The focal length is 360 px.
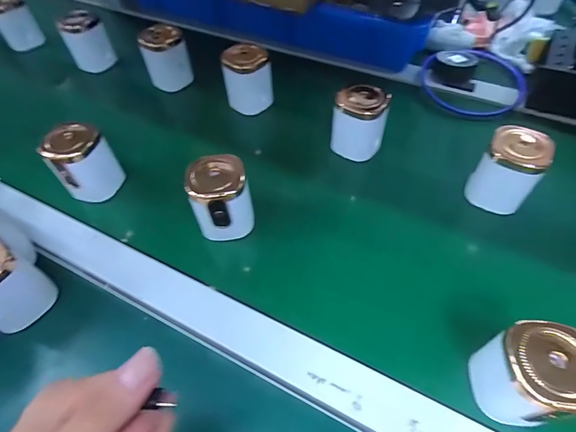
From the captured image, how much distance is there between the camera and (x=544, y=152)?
13.50 inches

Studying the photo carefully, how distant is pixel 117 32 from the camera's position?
0.611 m

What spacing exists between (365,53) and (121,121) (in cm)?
41.2

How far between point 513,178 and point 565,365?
0.203 metres

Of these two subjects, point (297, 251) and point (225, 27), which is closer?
point (297, 251)

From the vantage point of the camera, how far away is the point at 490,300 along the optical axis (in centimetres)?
45.9

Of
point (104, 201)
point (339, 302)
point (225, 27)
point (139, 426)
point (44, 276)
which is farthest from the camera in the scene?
point (225, 27)

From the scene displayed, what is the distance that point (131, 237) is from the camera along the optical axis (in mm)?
474

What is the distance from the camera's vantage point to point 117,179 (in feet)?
1.396

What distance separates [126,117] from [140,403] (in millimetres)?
550

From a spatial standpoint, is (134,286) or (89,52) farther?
(89,52)

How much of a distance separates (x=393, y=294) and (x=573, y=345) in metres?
0.254

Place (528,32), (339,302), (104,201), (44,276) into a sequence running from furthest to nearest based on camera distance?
(528,32)
(339,302)
(104,201)
(44,276)

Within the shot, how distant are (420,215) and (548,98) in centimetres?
21.7

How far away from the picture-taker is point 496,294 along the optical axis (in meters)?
0.458

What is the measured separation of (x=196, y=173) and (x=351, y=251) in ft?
0.800

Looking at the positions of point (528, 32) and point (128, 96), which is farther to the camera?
point (128, 96)

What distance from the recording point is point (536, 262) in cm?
44.7

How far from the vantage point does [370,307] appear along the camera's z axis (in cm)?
47.8

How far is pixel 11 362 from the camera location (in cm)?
32.8

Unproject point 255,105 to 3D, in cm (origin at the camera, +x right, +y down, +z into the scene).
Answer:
(-4.5, -15.3, 50.2)

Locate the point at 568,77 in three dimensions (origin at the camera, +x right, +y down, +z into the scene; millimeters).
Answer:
(339, -167, 437)

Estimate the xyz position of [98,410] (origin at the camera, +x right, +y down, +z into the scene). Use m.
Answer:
(-0.087, 0.089, 0.166)
